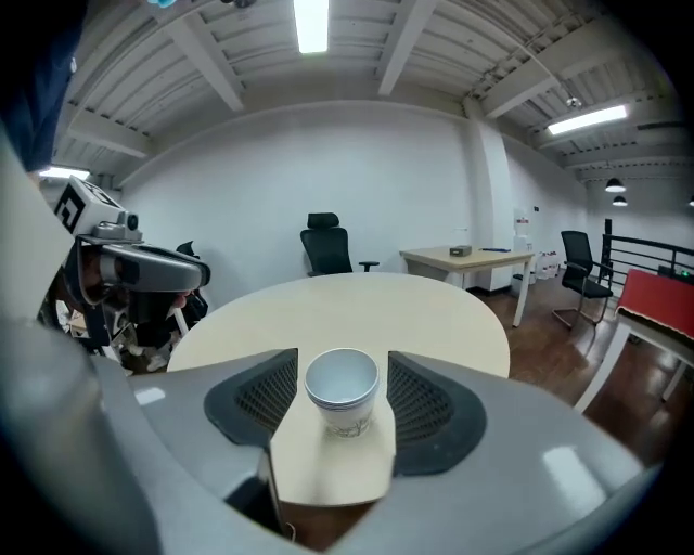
What distance separates the spot at pixel column 463, row 201 from the camera?
[A] 91 centimetres
[B] 169 centimetres
[B]
Find the depth of the spot at pixel column 422, row 241.
[A] 338 centimetres
[B] 176 centimetres
[C] 92 centimetres
[B]
The spot at pixel column 484, row 184 is less than 80 centimetres from camera, true?
[A] No
[B] Yes
[A]
What depth would a depth sensor at the camera report for the spot at pixel column 244, row 184?
[A] 387 centimetres
[B] 145 centimetres
[C] 634 centimetres
[D] 237 centimetres
[B]
Which object, the spot at pixel column 486, row 361 or the spot at pixel column 239, row 194, has more distance to the camera?
[A] the spot at pixel column 239, row 194
[B] the spot at pixel column 486, row 361
[A]
Find out if the spot at pixel column 397, row 186 is farther than 300 centimetres from the camera
[A] Yes
[B] No
[B]
